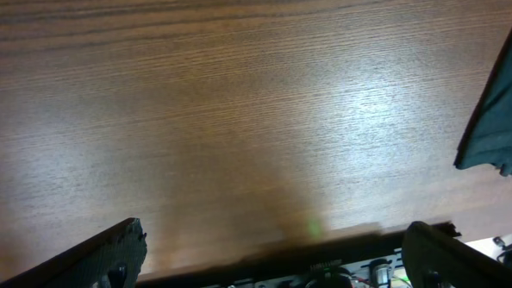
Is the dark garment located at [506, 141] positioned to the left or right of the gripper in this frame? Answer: right
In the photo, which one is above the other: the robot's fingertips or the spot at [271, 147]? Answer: the spot at [271, 147]
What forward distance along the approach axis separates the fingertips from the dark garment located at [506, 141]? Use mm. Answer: approximately 212mm
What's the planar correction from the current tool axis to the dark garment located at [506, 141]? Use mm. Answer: right: 264mm, down: 70mm
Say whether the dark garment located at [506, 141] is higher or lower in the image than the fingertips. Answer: higher
